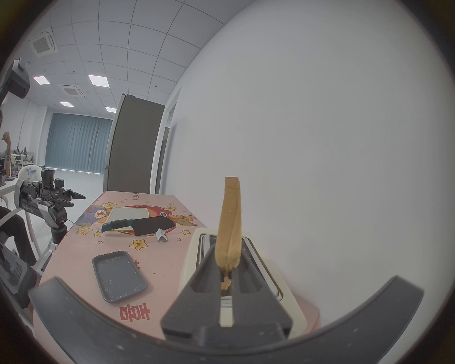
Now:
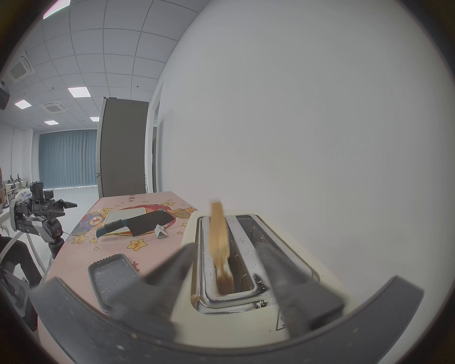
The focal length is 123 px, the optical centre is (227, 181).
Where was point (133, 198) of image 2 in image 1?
[137, 197]
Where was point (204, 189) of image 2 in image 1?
[206, 201]
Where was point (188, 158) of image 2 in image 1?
[195, 169]
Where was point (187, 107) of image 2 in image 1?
[201, 119]
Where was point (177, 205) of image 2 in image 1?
[179, 211]
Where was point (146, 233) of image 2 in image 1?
[148, 234]
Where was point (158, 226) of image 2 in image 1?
[159, 230]
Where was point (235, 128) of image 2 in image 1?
[242, 152]
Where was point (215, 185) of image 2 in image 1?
[217, 200]
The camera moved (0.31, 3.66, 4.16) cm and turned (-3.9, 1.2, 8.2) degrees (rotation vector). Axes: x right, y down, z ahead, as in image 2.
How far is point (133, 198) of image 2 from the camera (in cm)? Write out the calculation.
Match in image 1: (137, 197)
Lens distortion: too large to triangulate
Depth: about 74.0 cm
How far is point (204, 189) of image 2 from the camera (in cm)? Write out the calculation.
Match in image 1: (206, 201)
Lens distortion: small
Corrected for the turn = (206, 201) rotated by (3.9, -1.2, -8.2) degrees = (206, 196)
Parallax in y = 196 - 189 = 7 px, too small to triangulate
Depth: about 57.5 cm
